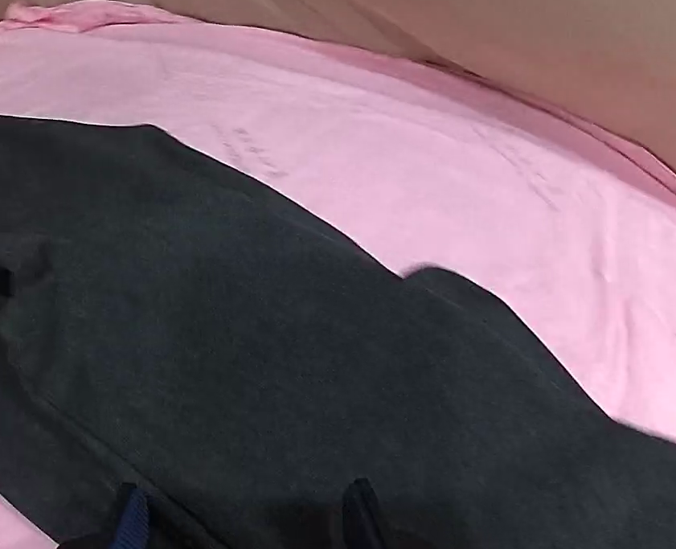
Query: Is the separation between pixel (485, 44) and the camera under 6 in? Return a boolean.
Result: False
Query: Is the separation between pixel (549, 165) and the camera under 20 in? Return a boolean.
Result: True
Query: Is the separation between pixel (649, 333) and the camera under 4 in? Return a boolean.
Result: False
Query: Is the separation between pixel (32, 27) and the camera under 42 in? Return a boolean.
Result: True
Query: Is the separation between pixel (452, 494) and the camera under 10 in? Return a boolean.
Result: True
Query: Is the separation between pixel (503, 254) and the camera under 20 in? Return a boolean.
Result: True
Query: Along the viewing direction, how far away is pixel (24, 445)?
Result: 5.2 in
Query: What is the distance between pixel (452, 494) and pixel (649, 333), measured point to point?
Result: 6.9 in
